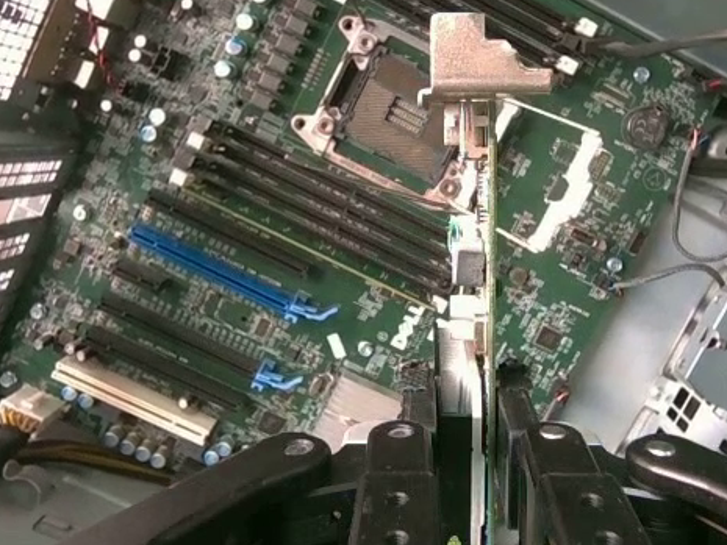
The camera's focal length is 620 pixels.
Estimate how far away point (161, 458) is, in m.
0.33
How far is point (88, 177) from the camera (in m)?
0.32
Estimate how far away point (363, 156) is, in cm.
31.9
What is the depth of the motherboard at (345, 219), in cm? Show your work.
Real size ≈ 28.9 cm
Endpoints: (94, 94), (589, 341)
Size in the image = √((589 - 94)² + (341 - 94)²) = 553 px
Distance from the camera = focal length × real size / size in the image = 620 × 28.9 / 553 = 32.4 cm
